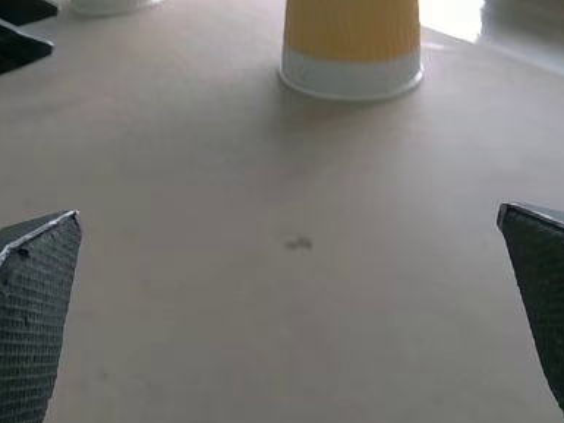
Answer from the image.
Prompt: Which sits in front relative to the camera, the surface at (15, 382) or the surface at (311, 212)?
Response: the surface at (15, 382)

Prompt: If I drew a straight line from the surface at (421, 176) to the surface at (270, 369), how long would it be?
Response: 10.9 cm

Prompt: How far are the surface at (18, 363) and the surface at (311, 212) from each other?
Response: 15.6 cm

Prompt: From the surface at (15, 382), how far is the surface at (282, 305)?
Response: 11.9 cm

Prompt: What is the depth value of the surface at (421, 176)?
Response: 23.8 cm

